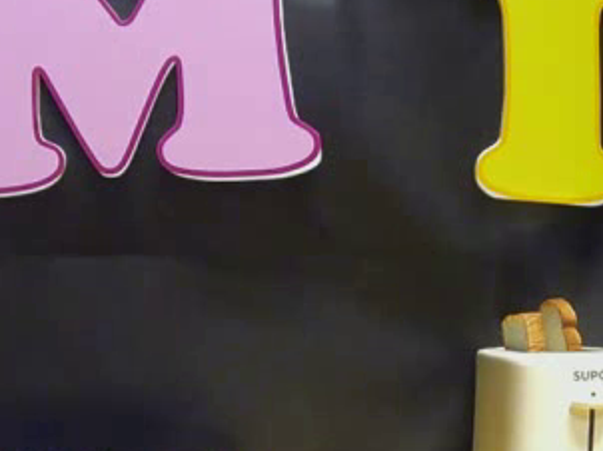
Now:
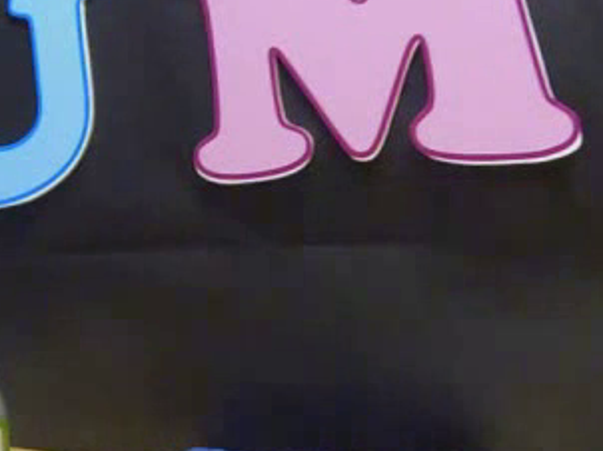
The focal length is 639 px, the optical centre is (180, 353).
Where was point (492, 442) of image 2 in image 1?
[239, 442]
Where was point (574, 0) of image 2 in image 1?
[335, 23]
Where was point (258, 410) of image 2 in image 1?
[14, 415]
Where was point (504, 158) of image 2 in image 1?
[243, 175]
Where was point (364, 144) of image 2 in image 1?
[113, 161]
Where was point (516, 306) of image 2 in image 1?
[254, 314]
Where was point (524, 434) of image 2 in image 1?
[271, 434]
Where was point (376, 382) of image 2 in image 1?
[122, 386]
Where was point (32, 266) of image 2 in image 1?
out of view
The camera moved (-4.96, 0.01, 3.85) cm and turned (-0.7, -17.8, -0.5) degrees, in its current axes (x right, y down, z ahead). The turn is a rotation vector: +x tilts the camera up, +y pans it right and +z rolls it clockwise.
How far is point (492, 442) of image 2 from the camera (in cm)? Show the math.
In image 1: (239, 442)
Lens distortion: too large to triangulate
Depth by eye ~ 58.6 cm
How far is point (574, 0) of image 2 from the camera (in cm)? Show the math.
In image 1: (335, 23)
Lens distortion: too large to triangulate
Depth by eye ~ 41.7 cm
